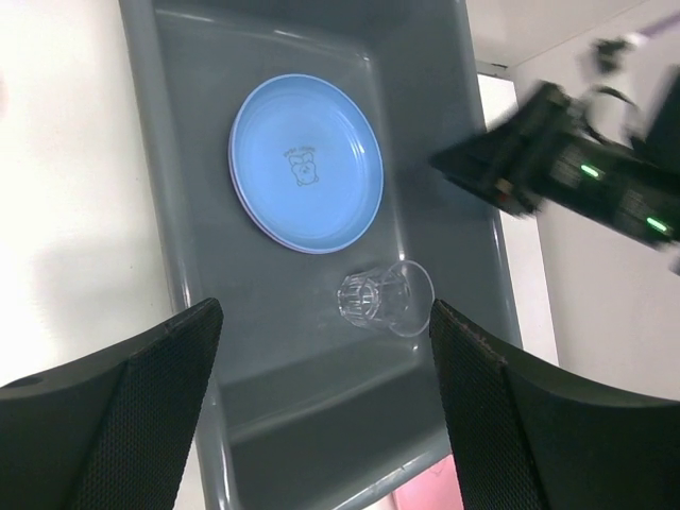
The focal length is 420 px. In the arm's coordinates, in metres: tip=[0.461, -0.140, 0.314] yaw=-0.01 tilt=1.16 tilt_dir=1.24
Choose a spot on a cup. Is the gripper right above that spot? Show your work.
Cup: at (393, 298)
Going straight down, the gripper lands at: (149, 319)
Gap right in the picture ~ 0.303 m
Gap up in the picture ~ 0.036 m
Picture right, in the arm's axes = (cos(yaw), sin(yaw)) = (cos(-0.01), sin(-0.01)) = (1.000, -0.010)
Picture up, in the arm's axes = (-sin(yaw), cos(yaw)) = (0.010, 1.000)
Move = gap right * picture right + gap up * picture up = 0.303 * (1.000, -0.010) + 0.036 * (0.010, 1.000) = (0.303, 0.033) m
Target = tip + move = (0.461, -0.140) + (0.303, 0.033) = (0.764, -0.107) m
Distance to move = sqrt(0.303**2 + 0.033**2) = 0.305 m
Lined up (within 0.02 m)? 0.305 >= 0.02, so no
